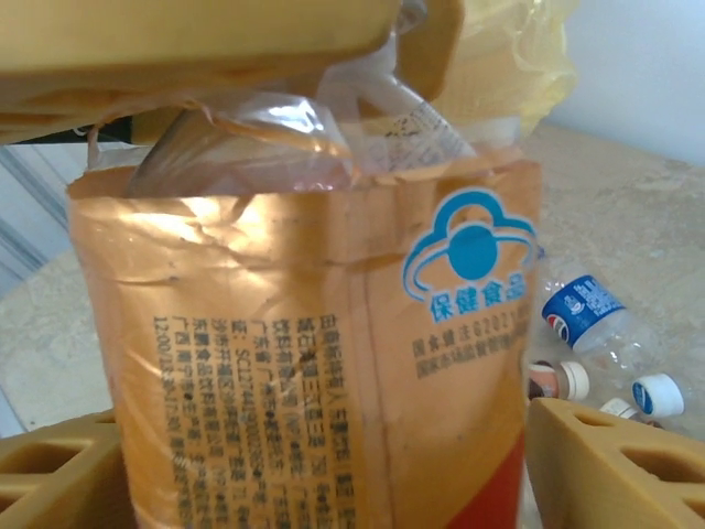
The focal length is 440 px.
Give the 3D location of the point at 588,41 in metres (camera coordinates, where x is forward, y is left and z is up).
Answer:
(0.524, -0.291, 0.268)

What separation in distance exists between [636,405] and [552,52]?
10.91 inches

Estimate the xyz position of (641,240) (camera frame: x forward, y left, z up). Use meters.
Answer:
(0.463, -0.314, 0.023)

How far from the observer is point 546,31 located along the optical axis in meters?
0.204

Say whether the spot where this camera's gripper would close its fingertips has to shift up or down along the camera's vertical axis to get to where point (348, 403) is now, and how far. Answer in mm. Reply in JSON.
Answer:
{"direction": "up", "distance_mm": 16}

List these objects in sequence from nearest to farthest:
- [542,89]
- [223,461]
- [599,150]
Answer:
[223,461] → [542,89] → [599,150]

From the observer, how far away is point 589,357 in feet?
1.195

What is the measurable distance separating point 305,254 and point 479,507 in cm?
4.6

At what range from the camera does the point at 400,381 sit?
0.056 m

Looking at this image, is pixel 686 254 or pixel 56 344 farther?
pixel 56 344

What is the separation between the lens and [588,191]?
518 mm

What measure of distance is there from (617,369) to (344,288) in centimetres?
38.1

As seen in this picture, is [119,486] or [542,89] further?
[542,89]

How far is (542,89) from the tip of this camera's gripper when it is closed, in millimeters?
223

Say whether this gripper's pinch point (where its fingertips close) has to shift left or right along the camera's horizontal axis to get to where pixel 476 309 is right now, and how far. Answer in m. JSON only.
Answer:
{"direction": "right", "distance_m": 0.017}

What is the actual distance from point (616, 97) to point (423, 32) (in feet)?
1.972

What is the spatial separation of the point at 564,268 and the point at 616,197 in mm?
139

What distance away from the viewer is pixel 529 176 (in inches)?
2.41

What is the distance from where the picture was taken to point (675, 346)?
1.272ft

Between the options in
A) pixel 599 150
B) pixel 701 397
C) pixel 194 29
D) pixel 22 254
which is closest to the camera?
pixel 194 29

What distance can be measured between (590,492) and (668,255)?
47.9 centimetres

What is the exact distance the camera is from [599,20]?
50.1cm

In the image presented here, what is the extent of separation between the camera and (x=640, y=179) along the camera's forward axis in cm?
51.7

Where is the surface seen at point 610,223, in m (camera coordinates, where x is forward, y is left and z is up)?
(0.484, -0.293, 0.043)

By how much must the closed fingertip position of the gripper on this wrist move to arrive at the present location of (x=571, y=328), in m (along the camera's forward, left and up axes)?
(0.276, -0.189, -0.024)

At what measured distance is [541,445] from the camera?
0.282 ft

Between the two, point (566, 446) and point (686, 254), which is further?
point (686, 254)
